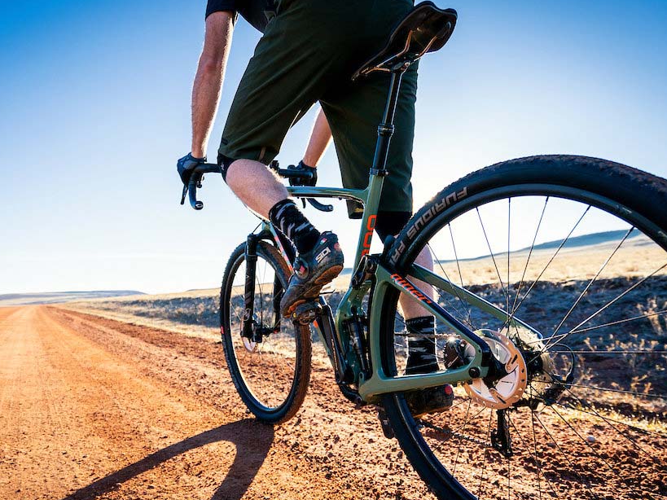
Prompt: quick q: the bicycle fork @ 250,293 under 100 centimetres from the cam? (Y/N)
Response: N.

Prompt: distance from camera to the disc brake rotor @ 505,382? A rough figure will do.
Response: I'd estimate 97 centimetres.

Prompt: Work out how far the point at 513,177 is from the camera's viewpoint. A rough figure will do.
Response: It's 94 centimetres away.

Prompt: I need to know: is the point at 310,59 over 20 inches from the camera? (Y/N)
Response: Y.

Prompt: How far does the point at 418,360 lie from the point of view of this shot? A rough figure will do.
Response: About 123 centimetres.

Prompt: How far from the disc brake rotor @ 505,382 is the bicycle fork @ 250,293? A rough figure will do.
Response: My estimate is 102 centimetres.

